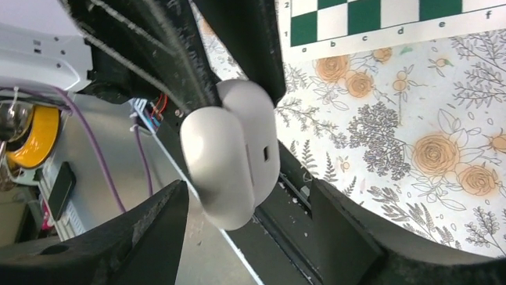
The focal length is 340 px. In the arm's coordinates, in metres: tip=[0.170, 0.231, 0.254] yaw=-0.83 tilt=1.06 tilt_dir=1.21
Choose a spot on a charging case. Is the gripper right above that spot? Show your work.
Charging case: pixel (229, 144)
Spot straight below the gripper: (248, 186)
Gap right in the picture ≈ 0.011 m, ignoring height (the point only appears left of the landing spot because of the viewpoint)
Gap up in the picture ≈ 0.018 m
Picture right, in the arm's axes = (cos(yaw), sin(yaw)) = (cos(-0.83), sin(-0.83)) = (0.675, -0.738)
Picture up, in the arm's axes = (-sin(yaw), cos(yaw)) = (0.738, 0.675)
Move = gap right × picture right + gap up × picture up = 0.011 × (0.675, -0.738) + 0.018 × (0.738, 0.675) = (0.021, 0.004) m
New position = tip + move = (0.170, 0.231) + (0.021, 0.004) = (0.191, 0.235) m
Length of the move = √(0.021² + 0.004²) = 0.021 m
Lined up (within 0.02 m)? 0.021 ≥ 0.02, so no
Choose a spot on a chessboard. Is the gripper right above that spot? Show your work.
Chessboard: pixel (365, 1)
Spot straight below the gripper: (248, 186)
Gap right in the picture ≈ -0.035 m, ignoring height (the point only appears right of the landing spot because of the viewpoint)
Gap up in the picture ≈ 0.175 m
Picture right, in the arm's axes = (cos(yaw), sin(yaw)) = (cos(-0.83), sin(-0.83)) = (0.675, -0.738)
Picture up, in the arm's axes = (-sin(yaw), cos(yaw)) = (0.738, 0.675)
Move = gap right × picture right + gap up × picture up = -0.035 × (0.675, -0.738) + 0.175 × (0.738, 0.675) = (0.106, 0.144) m
New position = tip + move = (0.170, 0.231) + (0.106, 0.144) = (0.276, 0.375) m
Length of the move = √(0.106² + 0.144²) = 0.179 m
Lined up (within 0.02 m)? 0.179 ≥ 0.02, so no
